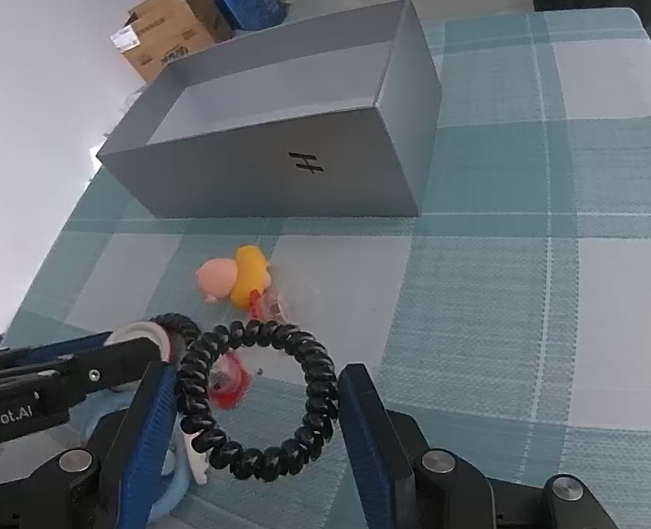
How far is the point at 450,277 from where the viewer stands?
17.5cm

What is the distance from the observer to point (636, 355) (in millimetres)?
125

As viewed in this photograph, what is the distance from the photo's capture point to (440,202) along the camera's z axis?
7.77 inches

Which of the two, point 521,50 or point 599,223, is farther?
point 521,50

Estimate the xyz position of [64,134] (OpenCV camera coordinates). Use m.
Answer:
(-0.669, -0.343, 0.989)

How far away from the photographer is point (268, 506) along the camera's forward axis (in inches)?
5.82

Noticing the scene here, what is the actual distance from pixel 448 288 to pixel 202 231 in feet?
0.48

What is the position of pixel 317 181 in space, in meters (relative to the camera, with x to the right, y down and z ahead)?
(-0.003, -0.037, 0.197)

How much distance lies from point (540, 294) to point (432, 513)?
4.34 inches

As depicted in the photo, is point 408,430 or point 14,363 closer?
point 408,430

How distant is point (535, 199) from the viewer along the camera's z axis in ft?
0.58

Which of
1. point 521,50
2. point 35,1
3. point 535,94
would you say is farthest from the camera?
point 35,1

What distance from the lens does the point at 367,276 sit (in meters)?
0.19

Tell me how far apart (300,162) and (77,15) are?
1.18 m

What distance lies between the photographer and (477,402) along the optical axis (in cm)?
14.3

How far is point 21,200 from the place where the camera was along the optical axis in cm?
90.5

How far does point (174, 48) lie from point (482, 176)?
1103 mm

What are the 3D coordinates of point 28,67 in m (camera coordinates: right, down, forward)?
(-0.727, -0.503, 0.861)

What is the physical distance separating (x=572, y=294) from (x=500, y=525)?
10.8 centimetres

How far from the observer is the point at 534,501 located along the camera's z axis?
0.231ft

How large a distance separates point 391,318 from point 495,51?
184 millimetres

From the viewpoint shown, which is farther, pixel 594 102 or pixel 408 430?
pixel 594 102

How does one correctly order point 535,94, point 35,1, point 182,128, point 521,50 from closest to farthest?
1. point 535,94
2. point 521,50
3. point 182,128
4. point 35,1
